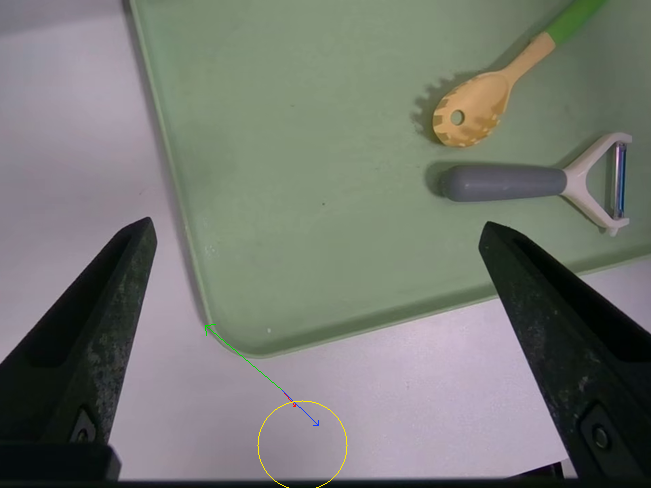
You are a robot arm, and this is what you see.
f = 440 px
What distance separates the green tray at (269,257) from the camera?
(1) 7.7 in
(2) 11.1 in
2

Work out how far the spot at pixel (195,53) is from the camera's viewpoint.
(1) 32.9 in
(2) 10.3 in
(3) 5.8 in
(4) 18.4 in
2

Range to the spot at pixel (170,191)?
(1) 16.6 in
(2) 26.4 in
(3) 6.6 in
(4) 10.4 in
4

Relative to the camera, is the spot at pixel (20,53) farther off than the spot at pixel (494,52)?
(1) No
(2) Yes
1

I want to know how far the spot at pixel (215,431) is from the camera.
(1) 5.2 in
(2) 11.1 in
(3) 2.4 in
2

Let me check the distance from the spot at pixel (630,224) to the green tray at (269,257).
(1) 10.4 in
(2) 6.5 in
1

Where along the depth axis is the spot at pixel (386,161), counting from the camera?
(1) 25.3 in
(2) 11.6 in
2

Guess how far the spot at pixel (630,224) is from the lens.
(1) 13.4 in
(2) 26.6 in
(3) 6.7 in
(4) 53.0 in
1

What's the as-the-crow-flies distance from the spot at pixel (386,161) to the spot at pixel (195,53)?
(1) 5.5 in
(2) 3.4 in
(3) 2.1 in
1

